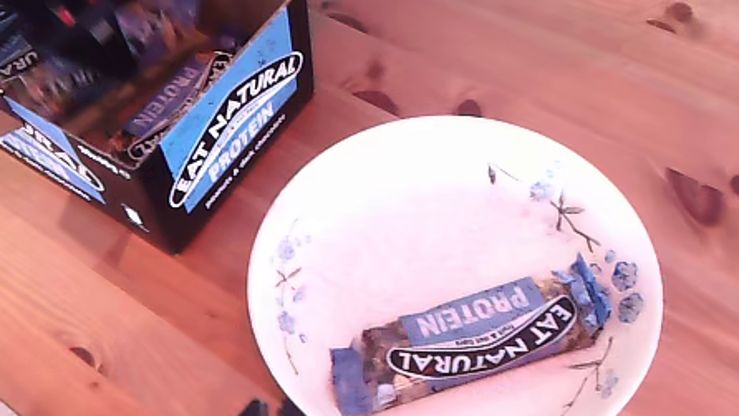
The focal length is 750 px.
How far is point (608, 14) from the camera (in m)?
0.474
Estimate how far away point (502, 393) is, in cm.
35.9
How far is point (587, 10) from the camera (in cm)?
47.7
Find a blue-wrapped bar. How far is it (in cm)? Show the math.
Position in the image: (473, 338)
Opposite edges: (333, 388), (606, 292)
Size in pixels = √((606 − 333)² + (388 − 292)²) = 289 px
Real size ≈ 13.5 cm
Depth = focal length × real size / size in pixels = 750 × 13.5 / 289 = 35.0 cm
